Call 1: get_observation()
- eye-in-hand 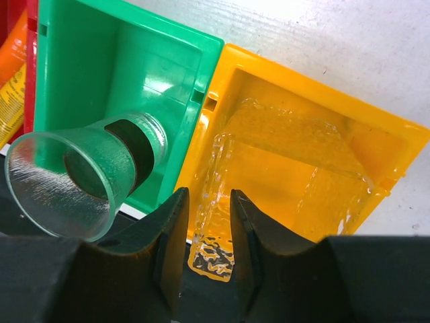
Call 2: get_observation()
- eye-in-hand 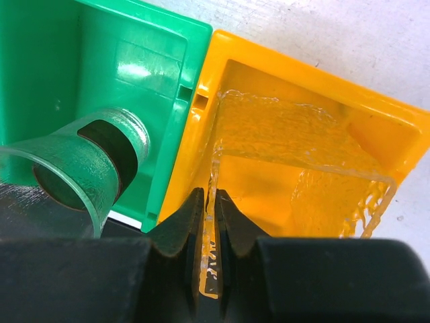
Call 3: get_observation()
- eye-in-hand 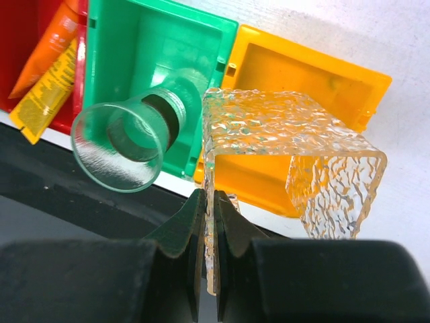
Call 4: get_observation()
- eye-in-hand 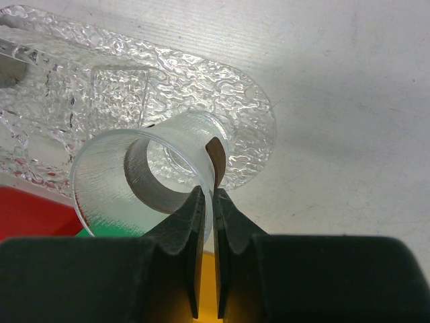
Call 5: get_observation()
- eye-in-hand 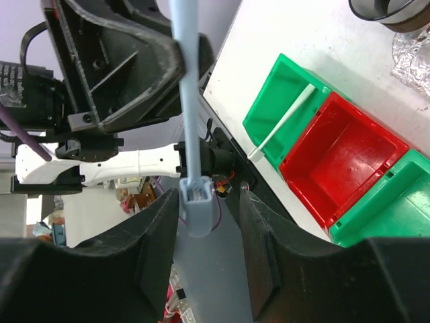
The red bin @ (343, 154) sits 0.42 metres from the camera.
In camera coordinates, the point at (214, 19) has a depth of 0.68 metres.
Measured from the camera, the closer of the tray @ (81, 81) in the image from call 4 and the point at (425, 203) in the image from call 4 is the tray @ (81, 81) in the image from call 4.
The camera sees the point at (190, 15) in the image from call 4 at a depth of 0.21 metres.
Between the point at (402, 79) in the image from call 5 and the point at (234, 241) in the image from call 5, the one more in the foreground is the point at (402, 79) in the image from call 5.
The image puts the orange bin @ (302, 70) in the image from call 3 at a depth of 0.27 metres.
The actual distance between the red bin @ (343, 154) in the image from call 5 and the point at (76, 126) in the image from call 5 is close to 0.38 metres.
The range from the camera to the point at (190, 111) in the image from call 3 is 0.31 metres.
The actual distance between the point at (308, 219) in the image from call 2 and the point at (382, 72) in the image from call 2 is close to 0.12 metres.
